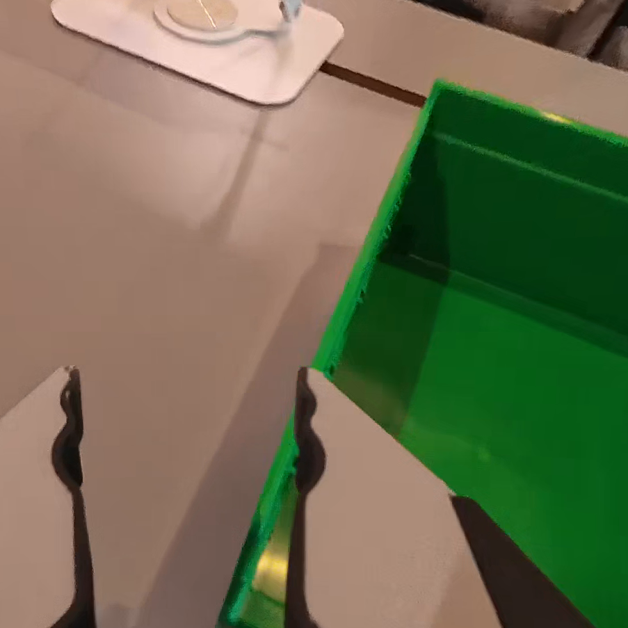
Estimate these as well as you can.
Measured point to point, the green bin at 606,407 and the spot at 523,621 are 327 millimeters apart.
Measured point to point, the spot at 110,601 and the spot at 373,599 are 193 millimeters apart.
Measured point to point, the spot at 381,515 and the spot at 469,470 are 242 millimeters apart.
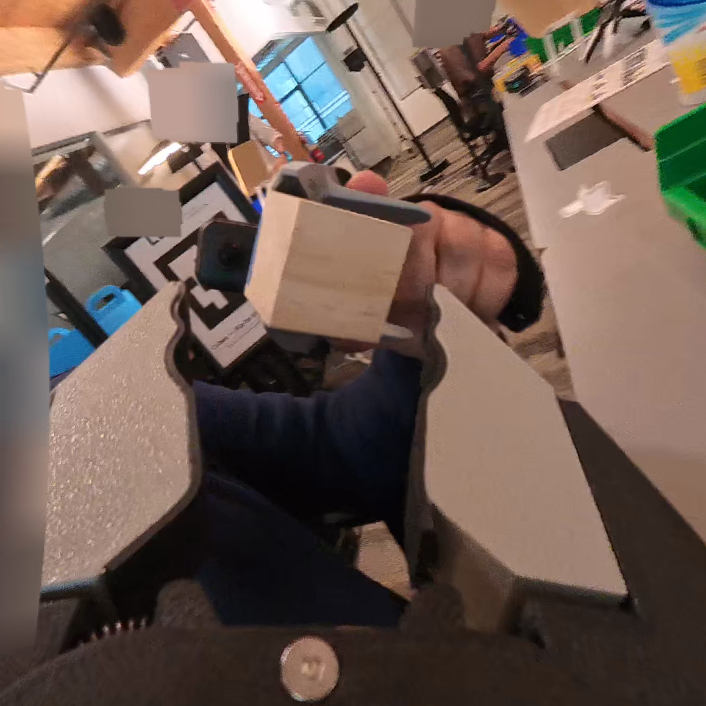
Measured point to point, the grey table at 672,379 and the spot at 260,451 are 323 millimeters apart.
Measured point to point, the spot at 422,445 and the spot at 490,249 are 181 millimeters apart.
Measured point to point, the spot at 505,99 and the spot at 630,281 are 1907 millimeters apart.
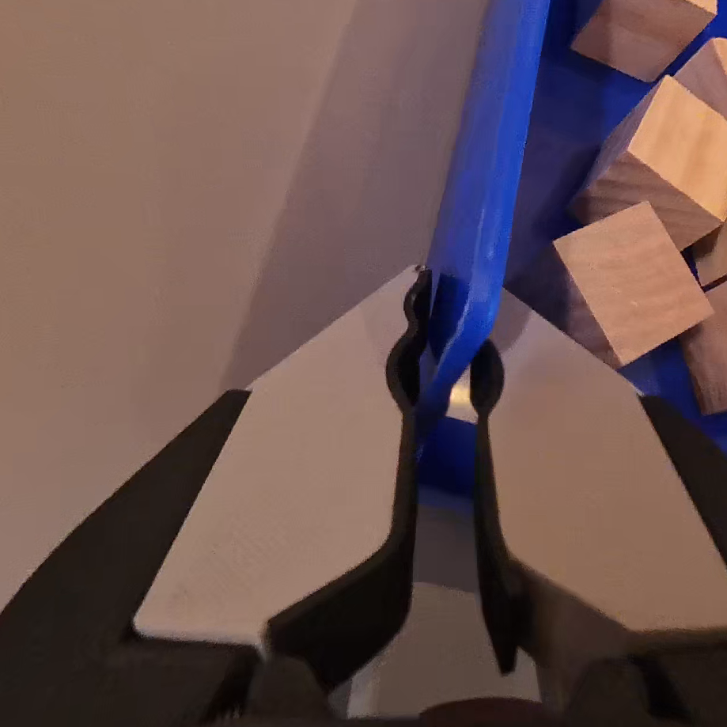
Measured point to point, the spot at 439,486 and the spot at 239,109 are 132 millimeters apart.
Measured point to point, the spot at 663,86 and the spot at 278,220 are 130 millimeters apart.
Measured point to point, the spot at 524,163 and the spot at 238,501 are 180 millimeters apart.
